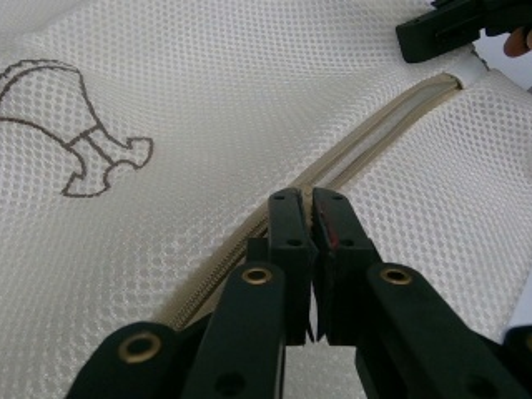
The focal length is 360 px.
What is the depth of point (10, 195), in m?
0.154
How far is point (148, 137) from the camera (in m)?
0.188
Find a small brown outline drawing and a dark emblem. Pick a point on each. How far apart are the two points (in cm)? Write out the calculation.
Small brown outline drawing: at (25, 67), depth ~ 18.0 cm
Dark emblem: at (37, 95), depth ~ 17.8 cm
Offset across the image ~ 1.6 cm
Depth offset = 18.0 - 17.8 = 0.2 cm
Distance = sqrt(offset across the image**2 + depth offset**2) = sqrt(1.6**2 + 0.2**2) = 1.6 cm
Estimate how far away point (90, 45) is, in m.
0.203
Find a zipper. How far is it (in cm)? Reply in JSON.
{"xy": [371, 138], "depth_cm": 16.9}
